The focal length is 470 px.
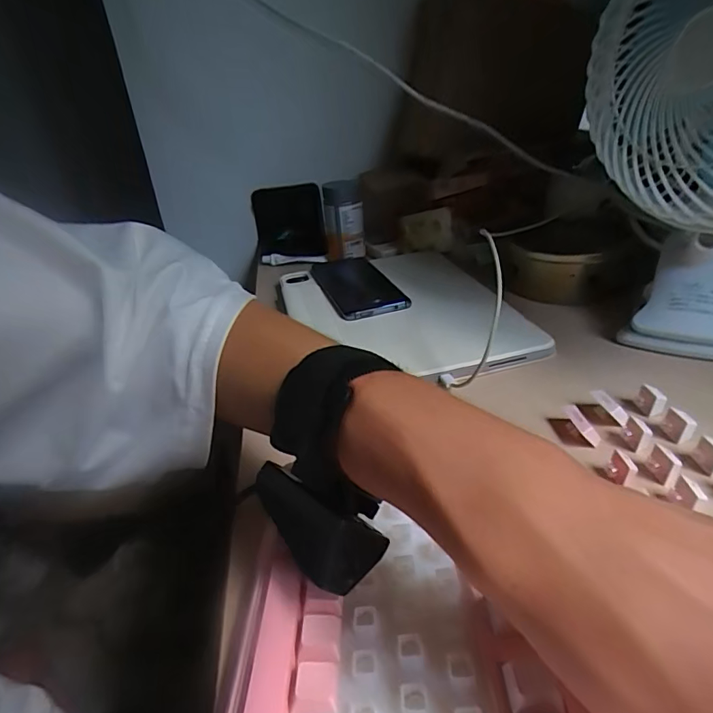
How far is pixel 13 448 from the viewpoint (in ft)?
0.788

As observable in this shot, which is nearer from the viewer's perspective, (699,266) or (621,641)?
(621,641)

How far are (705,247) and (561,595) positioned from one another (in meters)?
0.384

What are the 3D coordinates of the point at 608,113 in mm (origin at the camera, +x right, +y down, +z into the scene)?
(182, -175, 340)

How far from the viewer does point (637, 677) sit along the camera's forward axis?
0.113 metres

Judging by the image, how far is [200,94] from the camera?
69.8 cm

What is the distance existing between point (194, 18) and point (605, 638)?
2.208 ft

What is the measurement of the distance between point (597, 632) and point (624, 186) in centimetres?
34.1

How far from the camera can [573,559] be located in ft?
0.408

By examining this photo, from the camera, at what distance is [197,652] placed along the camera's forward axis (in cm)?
87.6

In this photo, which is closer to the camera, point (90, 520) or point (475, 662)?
point (475, 662)

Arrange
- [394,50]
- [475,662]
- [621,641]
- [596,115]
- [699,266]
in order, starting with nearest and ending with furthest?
[621,641], [475,662], [596,115], [699,266], [394,50]

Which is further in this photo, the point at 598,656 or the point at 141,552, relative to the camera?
the point at 141,552

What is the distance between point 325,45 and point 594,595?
0.498 metres

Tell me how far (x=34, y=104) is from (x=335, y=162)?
45.1 cm

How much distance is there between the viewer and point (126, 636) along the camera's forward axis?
90.9cm

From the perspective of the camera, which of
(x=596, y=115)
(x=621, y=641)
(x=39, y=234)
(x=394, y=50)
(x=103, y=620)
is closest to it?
(x=621, y=641)

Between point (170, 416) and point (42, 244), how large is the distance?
0.099 metres

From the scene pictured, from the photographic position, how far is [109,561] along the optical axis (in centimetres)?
98.6

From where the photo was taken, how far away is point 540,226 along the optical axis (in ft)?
1.601

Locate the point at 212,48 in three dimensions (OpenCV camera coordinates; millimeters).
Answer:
(-179, -384, 586)

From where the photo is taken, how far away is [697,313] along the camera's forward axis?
0.389m

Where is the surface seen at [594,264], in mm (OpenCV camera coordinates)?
(240, -92, 473)
